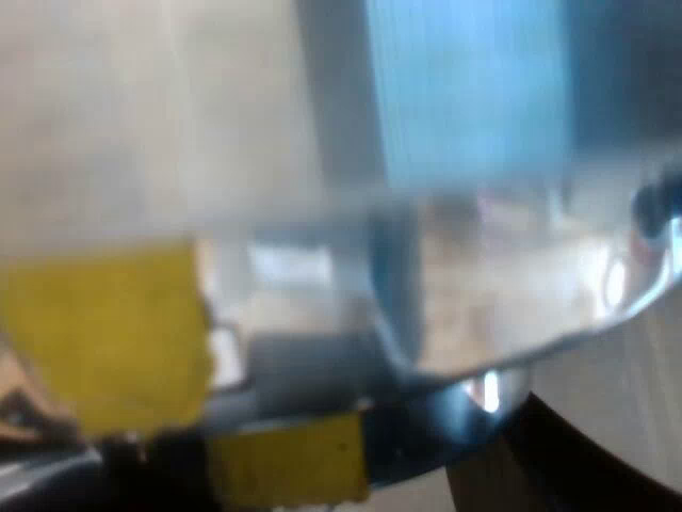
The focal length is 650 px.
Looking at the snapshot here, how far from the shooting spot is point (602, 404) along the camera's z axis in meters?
0.356

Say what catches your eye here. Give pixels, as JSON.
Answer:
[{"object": "machine", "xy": [107, 331]}]
